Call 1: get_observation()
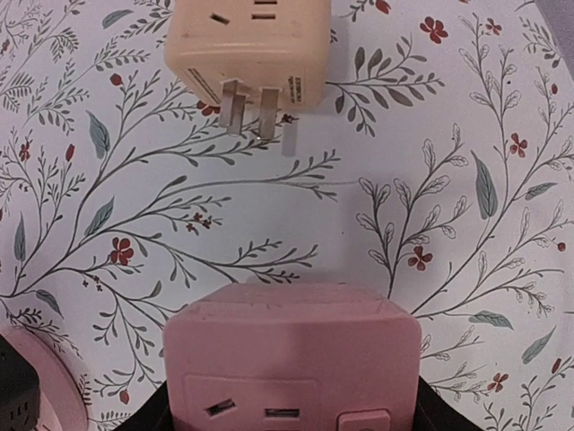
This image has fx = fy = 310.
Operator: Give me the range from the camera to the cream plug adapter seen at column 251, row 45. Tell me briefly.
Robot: The cream plug adapter seen at column 251, row 45 sits about 86mm away.
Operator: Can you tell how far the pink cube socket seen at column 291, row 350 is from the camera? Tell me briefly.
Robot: Close to 58mm.
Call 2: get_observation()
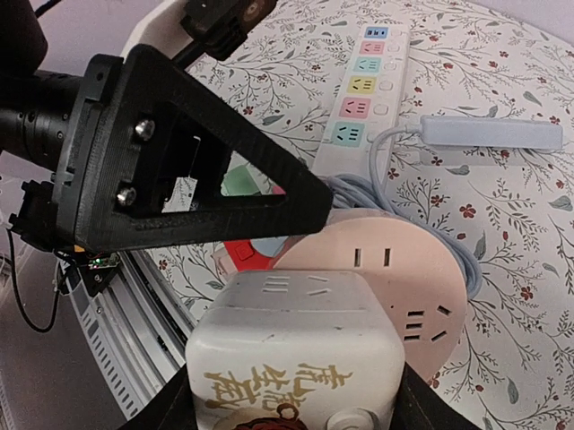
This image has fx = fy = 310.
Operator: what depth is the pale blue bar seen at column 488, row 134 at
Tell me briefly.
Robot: Roughly 262mm.
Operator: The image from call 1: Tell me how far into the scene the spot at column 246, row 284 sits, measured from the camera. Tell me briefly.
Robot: Close to 134mm.
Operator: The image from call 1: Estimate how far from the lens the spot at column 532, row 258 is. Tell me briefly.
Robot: Looks like 135mm.
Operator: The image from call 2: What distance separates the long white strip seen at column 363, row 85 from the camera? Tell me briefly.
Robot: Approximately 353mm.
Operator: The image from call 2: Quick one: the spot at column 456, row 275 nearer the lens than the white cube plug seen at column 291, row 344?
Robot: no
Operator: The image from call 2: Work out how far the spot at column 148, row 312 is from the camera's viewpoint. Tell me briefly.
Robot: 343mm, roughly.
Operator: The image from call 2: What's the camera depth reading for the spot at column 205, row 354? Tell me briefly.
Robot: 66mm from the camera.
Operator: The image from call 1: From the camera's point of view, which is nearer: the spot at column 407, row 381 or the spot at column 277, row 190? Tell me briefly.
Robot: The spot at column 407, row 381 is nearer.
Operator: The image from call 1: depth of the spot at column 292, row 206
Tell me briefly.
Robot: Maybe 141mm.
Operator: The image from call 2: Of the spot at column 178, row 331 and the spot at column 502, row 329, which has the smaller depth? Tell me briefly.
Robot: The spot at column 502, row 329 sits closer.
